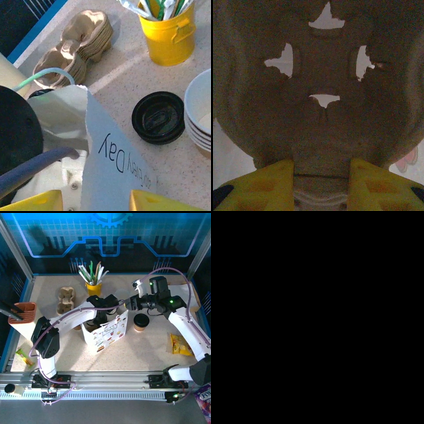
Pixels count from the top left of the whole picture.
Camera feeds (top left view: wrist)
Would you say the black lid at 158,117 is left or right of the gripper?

Right

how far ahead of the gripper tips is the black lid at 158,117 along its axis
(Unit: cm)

Around 25.9 cm

